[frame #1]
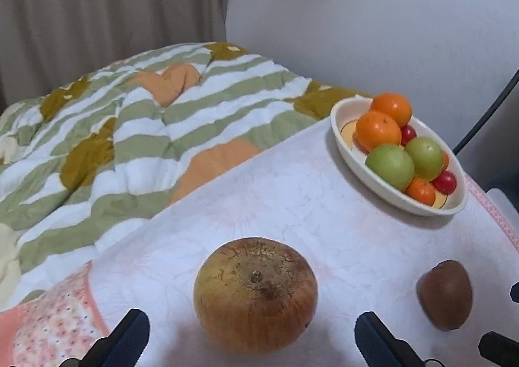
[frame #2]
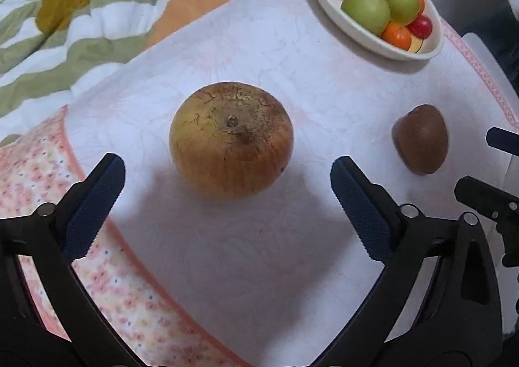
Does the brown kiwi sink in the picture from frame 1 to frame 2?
No
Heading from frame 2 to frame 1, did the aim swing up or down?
Up
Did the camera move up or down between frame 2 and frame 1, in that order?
Up
